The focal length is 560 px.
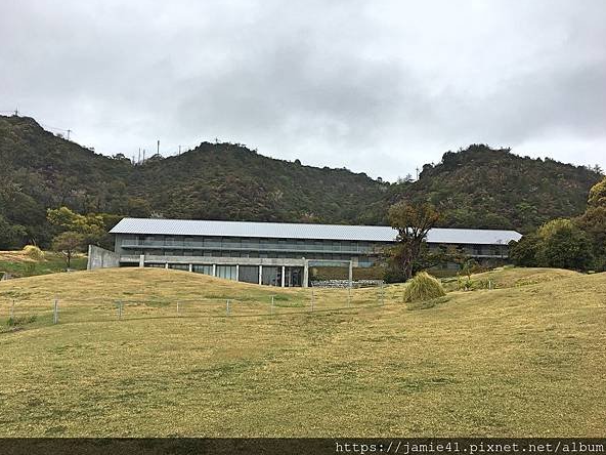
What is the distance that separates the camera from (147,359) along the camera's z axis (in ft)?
47.7

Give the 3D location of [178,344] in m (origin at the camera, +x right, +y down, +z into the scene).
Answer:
(-3.69, 3.48, 16.68)

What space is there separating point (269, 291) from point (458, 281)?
12451 mm

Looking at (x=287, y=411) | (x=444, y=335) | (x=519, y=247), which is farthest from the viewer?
(x=519, y=247)

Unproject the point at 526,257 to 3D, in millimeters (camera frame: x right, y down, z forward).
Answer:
(20517, 2777, 51499)

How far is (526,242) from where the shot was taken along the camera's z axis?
52.9 metres

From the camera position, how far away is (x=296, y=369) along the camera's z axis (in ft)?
42.3

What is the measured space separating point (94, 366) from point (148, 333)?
16.5 ft

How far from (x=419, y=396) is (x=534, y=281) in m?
22.8

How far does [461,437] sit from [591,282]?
54.4 feet

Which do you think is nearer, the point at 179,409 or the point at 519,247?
the point at 179,409

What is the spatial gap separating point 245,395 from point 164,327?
10455mm

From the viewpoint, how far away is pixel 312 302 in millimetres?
27630

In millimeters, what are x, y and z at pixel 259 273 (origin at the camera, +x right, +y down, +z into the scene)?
(-4679, 4907, 60423)

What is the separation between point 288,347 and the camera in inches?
638

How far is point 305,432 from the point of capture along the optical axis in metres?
8.02

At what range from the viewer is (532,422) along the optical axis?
8108 mm

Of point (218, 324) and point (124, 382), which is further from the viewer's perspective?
point (218, 324)

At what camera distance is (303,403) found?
31.9 ft

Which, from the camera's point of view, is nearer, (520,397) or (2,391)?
(520,397)

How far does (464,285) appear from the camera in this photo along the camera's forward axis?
3336 centimetres

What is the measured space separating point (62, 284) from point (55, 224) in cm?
4800

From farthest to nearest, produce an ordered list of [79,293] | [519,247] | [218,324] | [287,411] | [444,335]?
1. [519,247]
2. [79,293]
3. [218,324]
4. [444,335]
5. [287,411]
